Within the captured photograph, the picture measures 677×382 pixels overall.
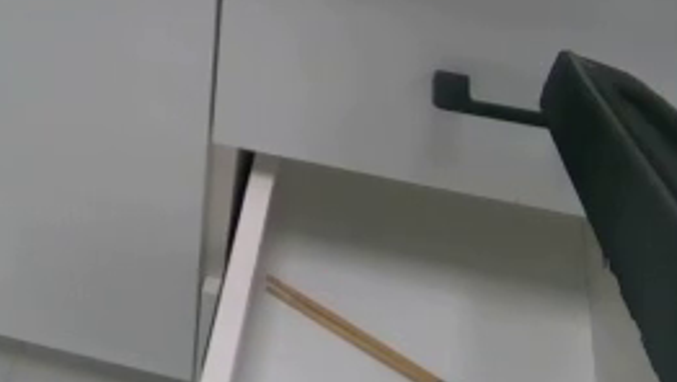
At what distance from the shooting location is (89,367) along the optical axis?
981 mm

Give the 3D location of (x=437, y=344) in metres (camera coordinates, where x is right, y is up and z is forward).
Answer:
(0.074, -0.124, 0.729)

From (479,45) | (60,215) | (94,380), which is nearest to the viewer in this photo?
(479,45)

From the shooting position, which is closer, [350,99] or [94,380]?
[350,99]

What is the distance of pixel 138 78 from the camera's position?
53.8 cm

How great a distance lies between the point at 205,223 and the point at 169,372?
0.950 feet

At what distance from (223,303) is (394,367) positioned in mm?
202

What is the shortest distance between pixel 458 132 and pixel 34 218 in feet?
1.196

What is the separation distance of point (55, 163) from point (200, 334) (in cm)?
26.2

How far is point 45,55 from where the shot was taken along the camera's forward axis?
528mm

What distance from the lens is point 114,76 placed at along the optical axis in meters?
0.538

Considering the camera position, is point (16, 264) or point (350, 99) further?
point (16, 264)

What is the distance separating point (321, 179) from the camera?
794 millimetres

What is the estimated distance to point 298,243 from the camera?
2.471 ft

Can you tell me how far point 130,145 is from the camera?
597 millimetres

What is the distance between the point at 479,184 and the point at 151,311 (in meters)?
0.358

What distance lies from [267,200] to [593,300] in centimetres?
31.1

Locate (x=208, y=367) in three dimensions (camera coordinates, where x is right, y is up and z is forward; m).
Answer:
(-0.084, -0.110, 0.529)

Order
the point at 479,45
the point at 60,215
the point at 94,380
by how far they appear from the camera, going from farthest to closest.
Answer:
the point at 94,380 → the point at 60,215 → the point at 479,45

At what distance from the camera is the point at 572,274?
79.1 centimetres

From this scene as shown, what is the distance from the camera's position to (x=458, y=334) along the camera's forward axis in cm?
73.7

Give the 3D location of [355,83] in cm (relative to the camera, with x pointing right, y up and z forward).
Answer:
(0.7, 6.5, 52.1)

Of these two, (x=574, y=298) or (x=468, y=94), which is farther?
(x=574, y=298)
